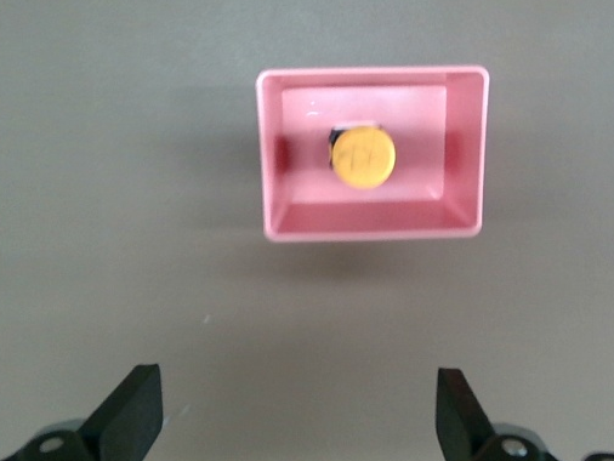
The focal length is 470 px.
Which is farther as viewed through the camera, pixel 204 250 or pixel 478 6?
pixel 204 250

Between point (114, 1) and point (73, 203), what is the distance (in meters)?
0.157

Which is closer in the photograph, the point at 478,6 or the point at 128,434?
the point at 128,434

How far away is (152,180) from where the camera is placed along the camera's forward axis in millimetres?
376

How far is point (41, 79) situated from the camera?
357mm

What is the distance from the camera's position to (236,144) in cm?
36.7

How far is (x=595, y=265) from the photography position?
384 millimetres

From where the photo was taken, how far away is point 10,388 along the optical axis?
426 millimetres

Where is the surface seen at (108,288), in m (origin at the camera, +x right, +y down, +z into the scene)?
(-0.164, 0.047, 0.400)

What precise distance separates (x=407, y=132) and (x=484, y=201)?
0.086 m

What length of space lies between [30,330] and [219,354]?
159mm

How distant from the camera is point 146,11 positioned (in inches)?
13.46

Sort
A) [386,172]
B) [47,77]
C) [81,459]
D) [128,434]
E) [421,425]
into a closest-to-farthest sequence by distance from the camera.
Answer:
[81,459]
[128,434]
[386,172]
[47,77]
[421,425]

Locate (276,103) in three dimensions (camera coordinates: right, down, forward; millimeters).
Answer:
(-22, -89, 328)

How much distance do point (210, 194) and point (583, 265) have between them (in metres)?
0.316

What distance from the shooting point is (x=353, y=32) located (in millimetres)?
341

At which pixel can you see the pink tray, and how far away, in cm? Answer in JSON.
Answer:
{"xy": [464, 146], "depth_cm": 32.2}

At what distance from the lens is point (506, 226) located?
0.378m
